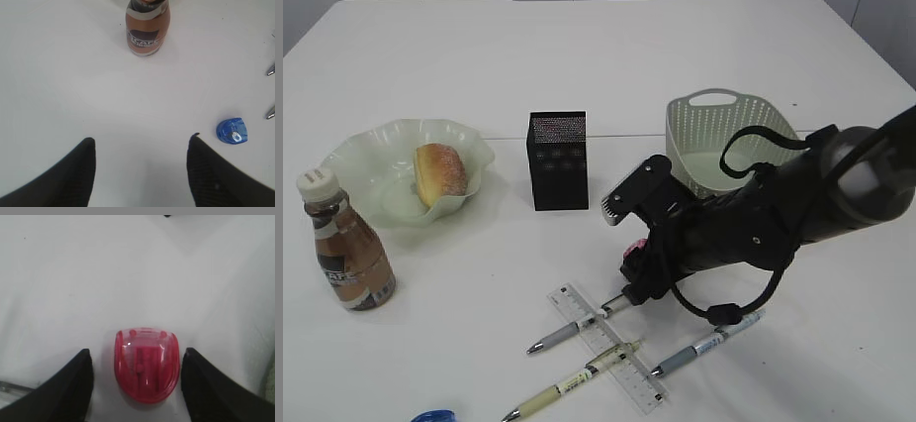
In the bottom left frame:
**what's the side-to-side gap from the fingers to the red pencil sharpener located at (146, 366)
I need it in inches.**
Right: 0.2 inches.

**Find the depth of the red pencil sharpener located at (146, 366). I need it in inches.**
4.6 inches.

